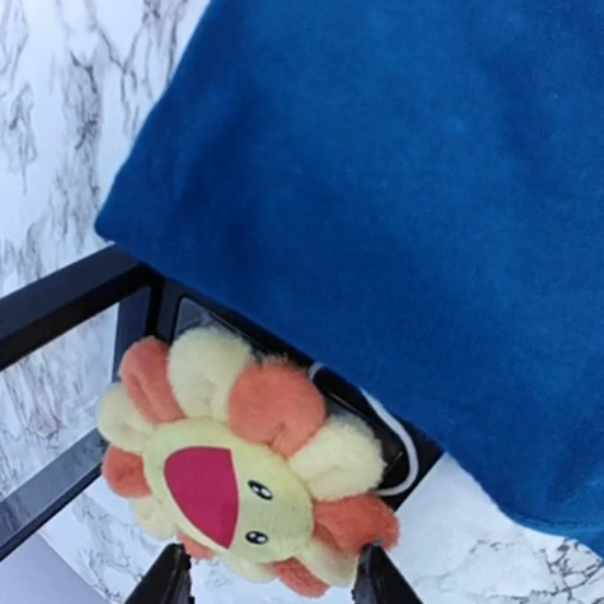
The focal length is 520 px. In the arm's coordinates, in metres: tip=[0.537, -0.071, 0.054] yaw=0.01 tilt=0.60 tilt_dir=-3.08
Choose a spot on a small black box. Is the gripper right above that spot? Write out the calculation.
Small black box: at (5, 334)
Going straight down, the gripper lands at: (281, 560)
Offset right in the picture ≈ -0.044 m
Offset up in the picture ≈ 0.047 m
Picture right, in the arm's axes = (cos(yaw), sin(yaw)) = (cos(0.01), sin(0.01)) = (1.000, 0.010)
Picture up, in the arm's axes = (-sin(yaw), cos(yaw)) = (-0.010, 1.000)
Move = offset right × picture right + offset up × picture up = -0.044 × (1.000, 0.010) + 0.047 × (-0.010, 1.000) = (-0.044, 0.047) m
Goal = tip + move = (0.537, -0.071) + (-0.044, 0.047) = (0.493, -0.024) m
Length of the move = √((-0.044)² + 0.047²) = 0.064 m
Lined up (within 0.02 m)? 0.064 ≥ 0.02, so no
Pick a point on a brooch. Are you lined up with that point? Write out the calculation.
Brooch: at (239, 462)
Going straight down, the gripper lands at: (281, 560)
Offset right in the picture ≈ -0.010 m
Offset up in the picture ≈ 0.022 m
Picture right, in the arm's axes = (cos(yaw), sin(yaw)) = (cos(0.01), sin(0.01)) = (1.000, 0.010)
Picture up, in the arm's axes = (-sin(yaw), cos(yaw)) = (-0.010, 1.000)
Move = offset right × picture right + offset up × picture up = -0.010 × (1.000, 0.010) + 0.022 × (-0.010, 1.000) = (-0.010, 0.022) m
Goal = tip + move = (0.537, -0.071) + (-0.010, 0.022) = (0.527, -0.049) m
Length of the move = √((-0.010)² + 0.022²) = 0.024 m
Lined up (within 0.02 m)? 0.024 ≥ 0.02, so no
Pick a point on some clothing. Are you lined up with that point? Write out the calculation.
Clothing: at (473, 175)
Going straight down, the gripper lands at: (281, 560)
Offset right in the picture ≈ 0.018 m
Offset up in the picture ≈ 0.074 m
Picture right, in the arm's axes = (cos(yaw), sin(yaw)) = (cos(0.01), sin(0.01)) = (1.000, 0.010)
Picture up, in the arm's axes = (-sin(yaw), cos(yaw)) = (-0.010, 1.000)
Move = offset right × picture right + offset up × picture up = 0.018 × (1.000, 0.010) + 0.074 × (-0.010, 1.000) = (0.017, 0.074) m
Goal = tip + move = (0.537, -0.071) + (0.017, 0.074) = (0.554, 0.003) m
Length of the move = √(0.017² + 0.074²) = 0.076 m
Lined up (within 0.02 m)? 0.076 ≥ 0.02, so no
